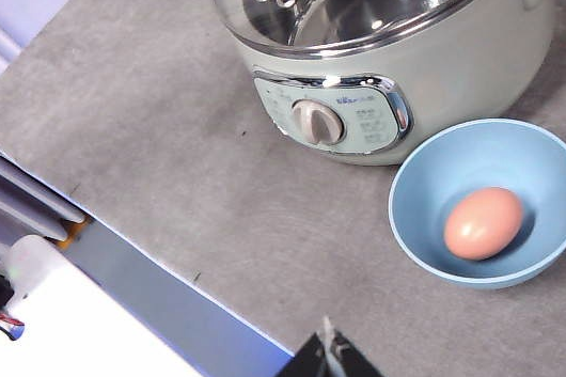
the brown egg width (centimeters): 6
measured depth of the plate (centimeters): 35
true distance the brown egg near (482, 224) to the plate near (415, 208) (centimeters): 5
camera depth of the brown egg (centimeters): 32
